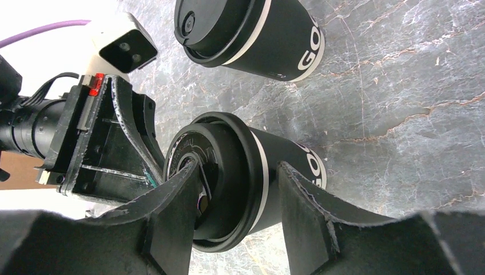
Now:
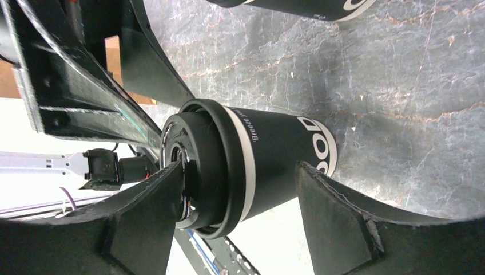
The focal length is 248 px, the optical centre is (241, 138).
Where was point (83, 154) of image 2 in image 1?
hidden
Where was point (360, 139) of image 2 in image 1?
[333, 166]
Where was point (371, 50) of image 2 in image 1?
[324, 97]
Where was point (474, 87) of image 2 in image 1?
[402, 107]
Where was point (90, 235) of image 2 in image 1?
on the gripper
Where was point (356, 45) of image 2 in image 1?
[312, 95]
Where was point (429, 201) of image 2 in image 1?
[402, 202]
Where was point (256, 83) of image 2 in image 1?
hidden
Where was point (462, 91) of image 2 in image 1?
[395, 111]
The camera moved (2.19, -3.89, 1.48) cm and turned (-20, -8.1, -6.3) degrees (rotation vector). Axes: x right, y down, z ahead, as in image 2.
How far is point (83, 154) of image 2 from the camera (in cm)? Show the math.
Match in image 1: hidden, so can't triangulate
Depth ≈ 49.9 cm
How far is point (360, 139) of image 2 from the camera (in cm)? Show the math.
Match in image 1: (333, 166)
Lens distortion: small
With the camera's turn undone = (333, 166) rotated by (20, 8.1, 6.3) degrees = (378, 90)
Parallax in y = 90 - 139 = -49 px
Pixels from centre = 90 - 138 = -48 px
Depth = (focal length × move down - pixels from centre × move ahead) / parallax = (248 × (-3.89) - (-48) × 1.48) / (-49) = (-964.72 - (-71.04)) / (-49) = -893.68 / (-49) = 18.2 cm
